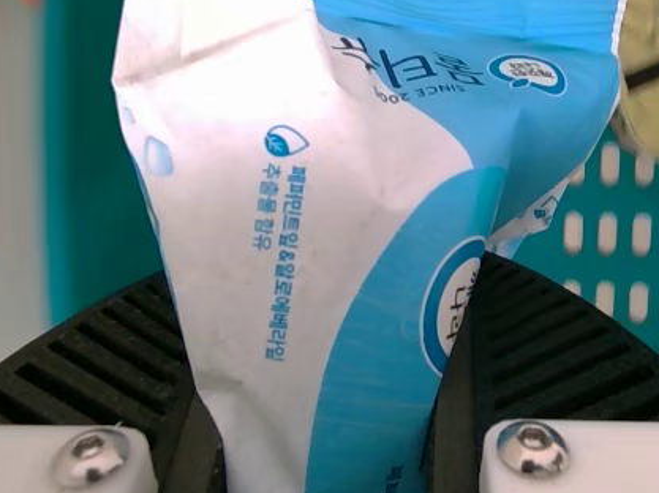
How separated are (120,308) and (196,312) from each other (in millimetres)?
21

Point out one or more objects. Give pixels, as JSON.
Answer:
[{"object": "pack", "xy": [362, 155]}]

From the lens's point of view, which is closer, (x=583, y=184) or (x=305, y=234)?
(x=305, y=234)

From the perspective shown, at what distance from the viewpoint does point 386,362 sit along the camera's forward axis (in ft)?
0.28

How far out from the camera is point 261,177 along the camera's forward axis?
82 millimetres

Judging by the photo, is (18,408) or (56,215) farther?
(56,215)

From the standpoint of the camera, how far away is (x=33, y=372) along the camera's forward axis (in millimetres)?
91

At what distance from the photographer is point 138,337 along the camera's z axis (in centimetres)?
9.7

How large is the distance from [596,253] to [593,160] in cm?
5.0

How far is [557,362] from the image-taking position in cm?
8.7

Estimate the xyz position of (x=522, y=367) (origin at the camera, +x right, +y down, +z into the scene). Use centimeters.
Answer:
(2.8, 1.7, 8.8)

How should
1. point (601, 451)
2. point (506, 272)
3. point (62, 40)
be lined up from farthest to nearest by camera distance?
point (62, 40), point (506, 272), point (601, 451)

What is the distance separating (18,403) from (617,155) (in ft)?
1.00

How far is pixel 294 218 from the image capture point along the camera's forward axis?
0.270 feet

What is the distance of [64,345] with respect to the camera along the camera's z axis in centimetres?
9.5

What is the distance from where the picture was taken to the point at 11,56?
9.41 inches

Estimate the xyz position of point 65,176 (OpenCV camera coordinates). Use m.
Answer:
(-0.067, -0.018, 0.164)
